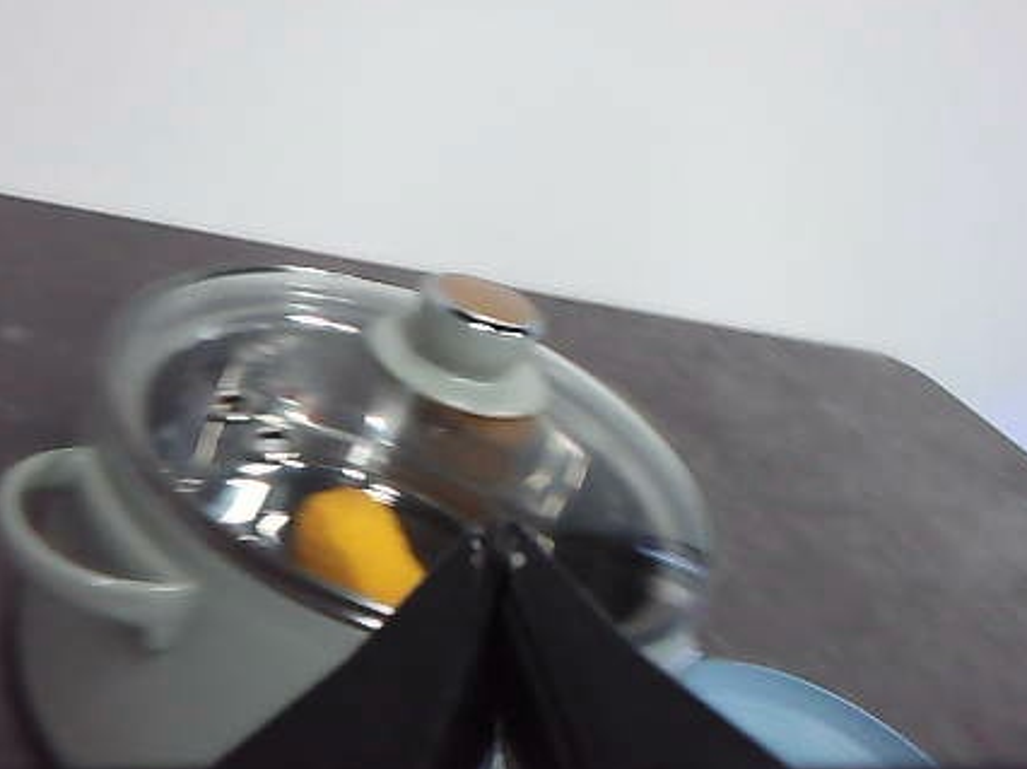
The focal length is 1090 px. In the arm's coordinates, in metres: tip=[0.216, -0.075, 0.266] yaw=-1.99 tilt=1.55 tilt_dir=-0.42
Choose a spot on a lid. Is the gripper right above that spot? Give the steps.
Lid: at (261, 386)
Spot straight below the gripper: below the image
Offset right in the image ≈ -0.053 m
Offset up in the image ≈ 0.320 m
Image right, in the arm's axes = (cos(yaw), sin(yaw)) = (cos(-1.99), sin(-1.99)) = (-0.407, -0.913)
Image up, in the arm's axes = (-sin(yaw), cos(yaw)) = (0.913, -0.407)
Move = offset right × image right + offset up × image up = -0.053 × (-0.407, -0.913) + 0.320 × (0.913, -0.407) = (0.314, -0.082) m
Target = tip + move = (0.216, -0.075) + (0.314, -0.082) = (0.530, -0.157) m
Distance to move = √(0.314² + (-0.082)²) = 0.325 m
Lined up (within 0.02 m)? 0.325 ≥ 0.02, so no
